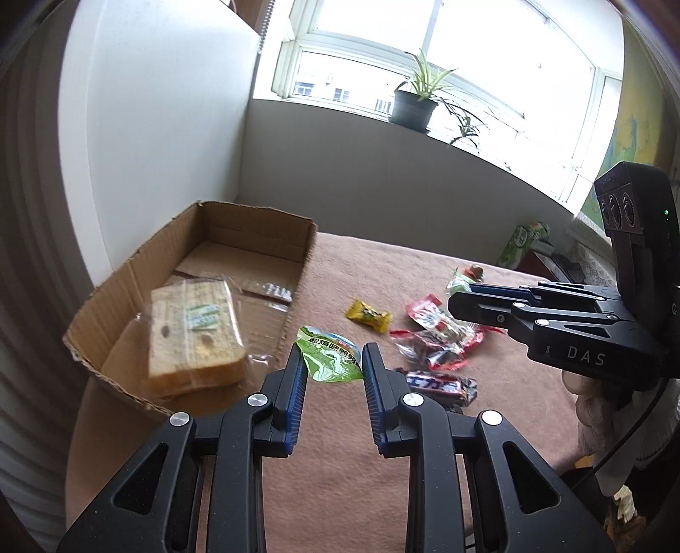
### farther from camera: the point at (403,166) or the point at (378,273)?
the point at (403,166)

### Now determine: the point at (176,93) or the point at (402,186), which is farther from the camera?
the point at (402,186)

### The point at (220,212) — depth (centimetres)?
about 30.8cm

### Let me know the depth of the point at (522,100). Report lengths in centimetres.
about 110.7cm

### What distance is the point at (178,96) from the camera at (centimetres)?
about 23.8cm

